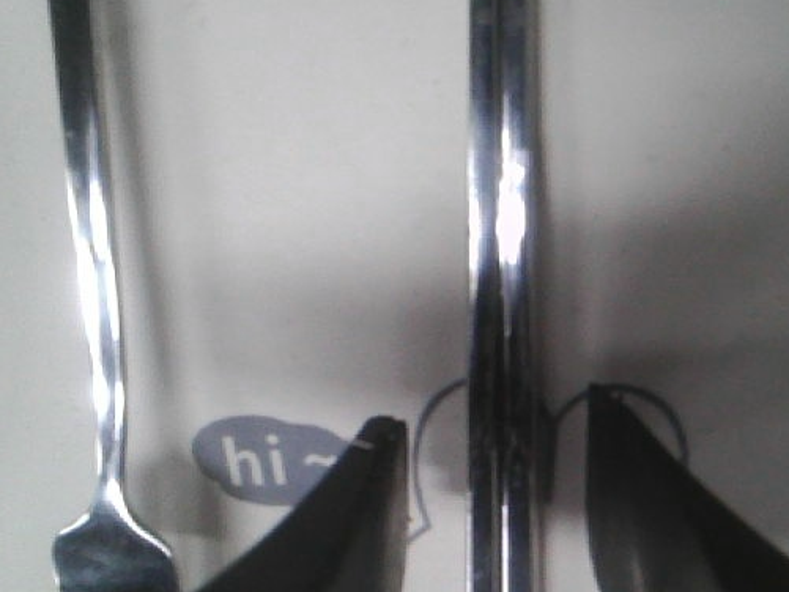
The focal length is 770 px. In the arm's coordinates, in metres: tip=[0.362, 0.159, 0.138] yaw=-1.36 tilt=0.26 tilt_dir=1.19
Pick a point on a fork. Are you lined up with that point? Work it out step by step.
Fork: at (115, 572)
Going straight down, the gripper lands at: (523, 431)
Error right in the image: about -0.070 m
Error up in the image: about -0.024 m
Image right, in the arm's axes = (cos(yaw), sin(yaw)) = (cos(-1.36), sin(-1.36)) = (0.209, -0.978)
Image up, in the arm's axes = (-sin(yaw), cos(yaw)) = (0.978, 0.209)
Move = error right * image right + error up * image up = -0.070 * (0.209, -0.978) + (-0.024) * (0.978, 0.209) = (-0.038, 0.063) m
Goal = tip + move = (0.362, 0.159) + (-0.038, 0.063) = (0.324, 0.222) m
Distance to move = sqrt((-0.038)^2 + 0.063^2) = 0.074 m
Lined up (within 0.02 m)? 0.074 >= 0.02, so no
